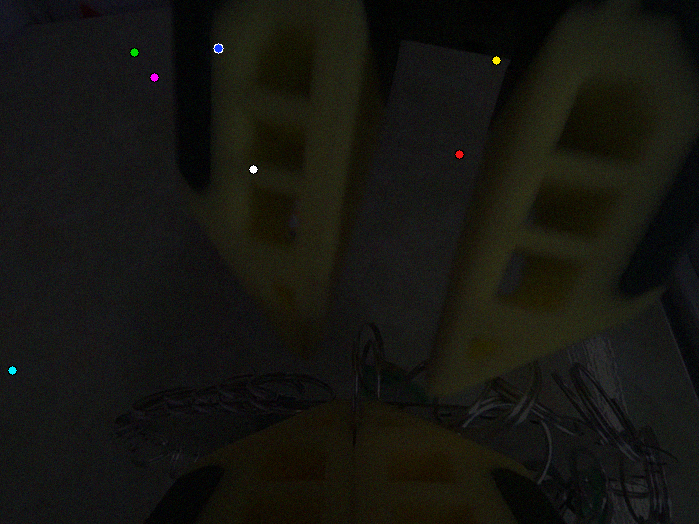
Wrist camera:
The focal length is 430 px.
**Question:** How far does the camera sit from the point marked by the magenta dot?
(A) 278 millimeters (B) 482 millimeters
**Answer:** B

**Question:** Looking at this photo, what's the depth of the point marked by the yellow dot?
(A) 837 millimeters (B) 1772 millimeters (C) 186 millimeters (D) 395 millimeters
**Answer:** D

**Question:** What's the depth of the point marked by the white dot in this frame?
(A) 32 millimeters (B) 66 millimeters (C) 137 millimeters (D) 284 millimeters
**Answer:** B

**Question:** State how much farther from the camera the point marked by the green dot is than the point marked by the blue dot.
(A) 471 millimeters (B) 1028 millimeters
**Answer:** A

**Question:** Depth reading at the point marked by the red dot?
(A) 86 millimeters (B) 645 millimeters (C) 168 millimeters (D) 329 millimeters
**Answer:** D

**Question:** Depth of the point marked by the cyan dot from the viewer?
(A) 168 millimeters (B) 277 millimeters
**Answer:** B

